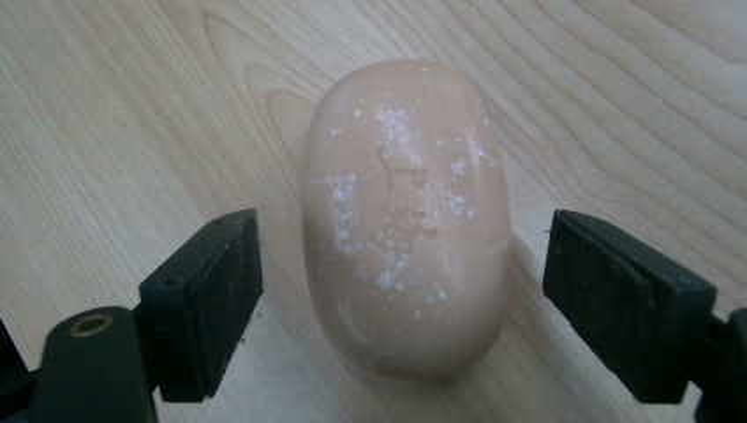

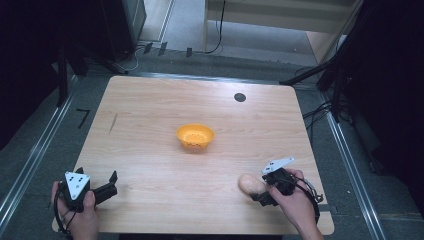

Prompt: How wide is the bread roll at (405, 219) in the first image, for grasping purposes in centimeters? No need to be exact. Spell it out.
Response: Six centimetres.

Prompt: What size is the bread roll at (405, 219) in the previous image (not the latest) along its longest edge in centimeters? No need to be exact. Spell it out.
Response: Nine centimetres.

